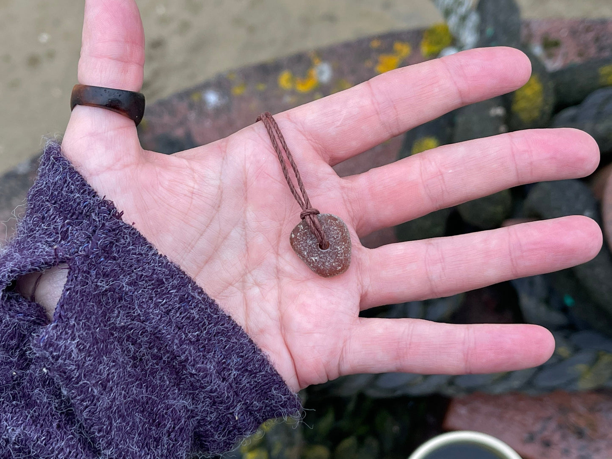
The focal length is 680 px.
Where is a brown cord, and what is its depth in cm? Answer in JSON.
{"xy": [300, 200], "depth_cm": 21.6}
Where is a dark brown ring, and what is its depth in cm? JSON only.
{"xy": [110, 100], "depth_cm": 20.0}
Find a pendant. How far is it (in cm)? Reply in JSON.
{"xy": [319, 255], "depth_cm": 21.1}
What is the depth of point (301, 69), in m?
0.322
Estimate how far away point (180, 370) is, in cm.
20.1
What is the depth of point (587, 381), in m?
0.225
